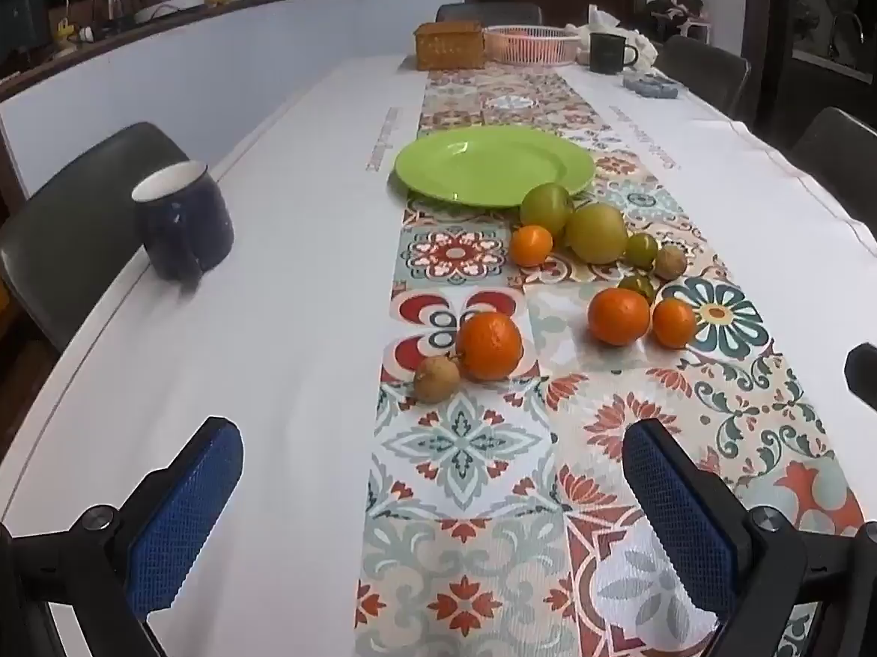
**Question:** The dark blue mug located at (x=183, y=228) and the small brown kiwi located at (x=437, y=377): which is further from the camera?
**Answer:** the dark blue mug

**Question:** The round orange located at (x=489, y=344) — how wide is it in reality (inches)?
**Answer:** approx. 1.6 in

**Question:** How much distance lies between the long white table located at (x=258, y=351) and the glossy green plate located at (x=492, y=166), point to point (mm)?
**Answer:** approx. 341 mm

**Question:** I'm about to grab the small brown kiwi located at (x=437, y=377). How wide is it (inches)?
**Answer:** approx. 1.1 in

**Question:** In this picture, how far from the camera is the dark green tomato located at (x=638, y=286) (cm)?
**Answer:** approx. 30.6 cm

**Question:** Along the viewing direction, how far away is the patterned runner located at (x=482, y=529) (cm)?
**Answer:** approx. 20.6 cm

